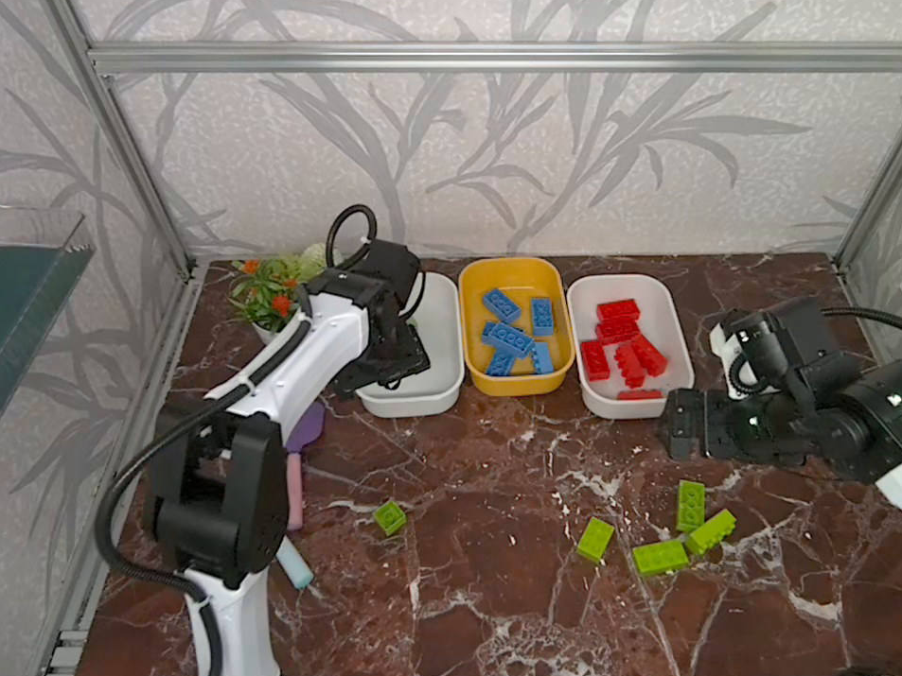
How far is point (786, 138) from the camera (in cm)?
109.6
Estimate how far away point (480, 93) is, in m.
1.03
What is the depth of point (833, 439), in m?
0.49
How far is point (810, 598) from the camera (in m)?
0.86
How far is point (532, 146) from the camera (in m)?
1.10
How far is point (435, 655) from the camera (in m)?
0.82
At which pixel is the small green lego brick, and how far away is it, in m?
(597, 536), 0.901 m
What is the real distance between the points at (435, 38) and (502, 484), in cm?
62.4
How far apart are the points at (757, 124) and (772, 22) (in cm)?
16.2
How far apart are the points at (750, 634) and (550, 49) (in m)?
0.80
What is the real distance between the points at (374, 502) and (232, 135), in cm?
59.9
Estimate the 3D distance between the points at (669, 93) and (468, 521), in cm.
68.1
